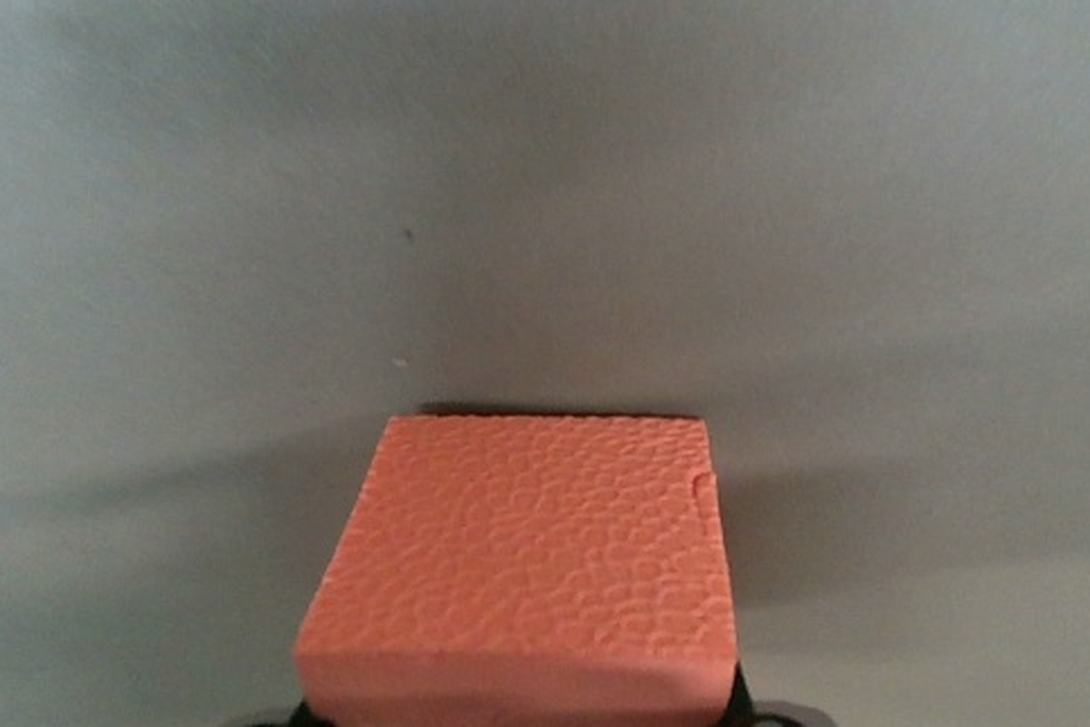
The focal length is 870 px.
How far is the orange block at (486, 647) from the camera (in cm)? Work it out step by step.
Real size ≈ 6.0 cm
Endpoints: (296, 647), (735, 647)
Apparent size = 735 - 296 = 439 px
Distance = focal length * real size / apparent size = 870 * 6.0 / 439 = 11.9 cm
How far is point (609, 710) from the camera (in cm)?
12.1
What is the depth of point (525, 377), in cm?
16.2
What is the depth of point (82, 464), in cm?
17.9
